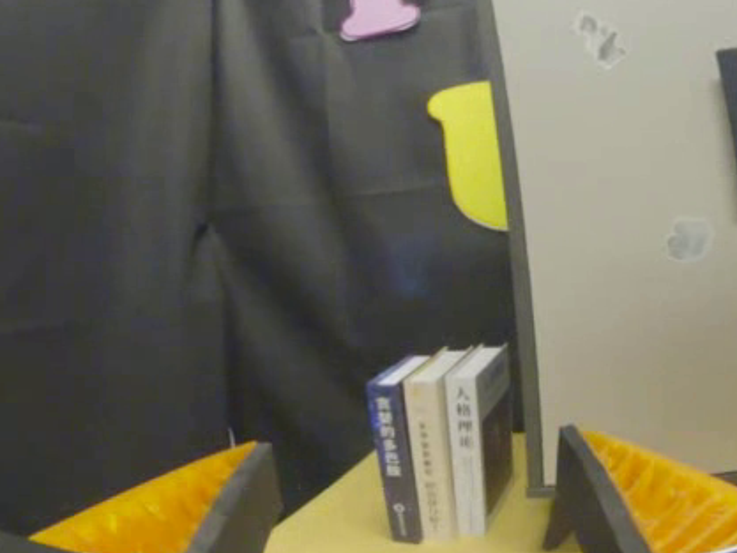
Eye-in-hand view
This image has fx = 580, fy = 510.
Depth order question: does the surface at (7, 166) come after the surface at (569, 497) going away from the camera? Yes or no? yes
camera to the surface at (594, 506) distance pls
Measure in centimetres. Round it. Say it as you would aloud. twelve centimetres
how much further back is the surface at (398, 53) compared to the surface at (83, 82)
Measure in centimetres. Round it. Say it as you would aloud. eighteen centimetres
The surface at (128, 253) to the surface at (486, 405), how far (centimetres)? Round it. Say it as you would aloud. seventy-two centimetres
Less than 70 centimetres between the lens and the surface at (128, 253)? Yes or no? no
